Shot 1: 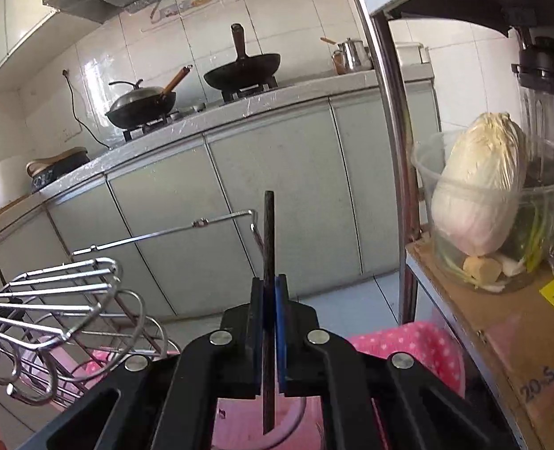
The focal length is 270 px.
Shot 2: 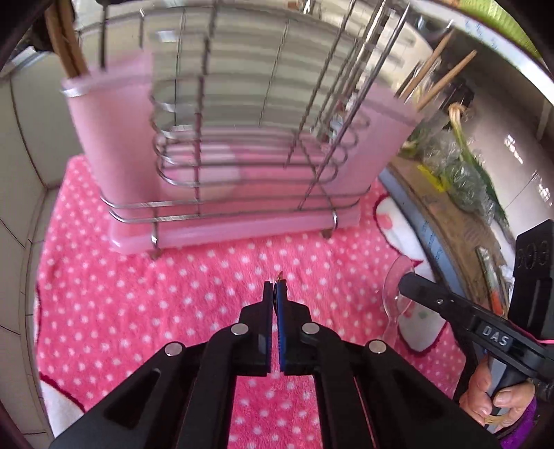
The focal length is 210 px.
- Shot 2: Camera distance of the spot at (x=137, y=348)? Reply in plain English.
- The distance from the camera to the spot at (x=137, y=348) is 13.1 cm.
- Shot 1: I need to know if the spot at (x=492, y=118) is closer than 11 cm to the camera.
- Nope
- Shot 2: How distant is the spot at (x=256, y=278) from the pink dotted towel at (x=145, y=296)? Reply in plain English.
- The real-world distance between the pink dotted towel at (x=145, y=296) and the spot at (x=256, y=278) is approximately 10.6 cm.
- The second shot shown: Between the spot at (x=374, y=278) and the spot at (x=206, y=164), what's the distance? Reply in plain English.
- The Euclidean distance from the spot at (x=374, y=278) to the spot at (x=206, y=164) measures 22.3 cm.
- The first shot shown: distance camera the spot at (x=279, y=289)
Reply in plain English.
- The spot at (x=279, y=289) sits 11.1 cm from the camera.
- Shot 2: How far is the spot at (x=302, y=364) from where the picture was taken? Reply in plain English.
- The camera is separated from the spot at (x=302, y=364) by 6.6 cm.
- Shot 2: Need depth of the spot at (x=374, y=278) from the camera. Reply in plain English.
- From where the picture was taken, the spot at (x=374, y=278) is about 22.9 cm away.
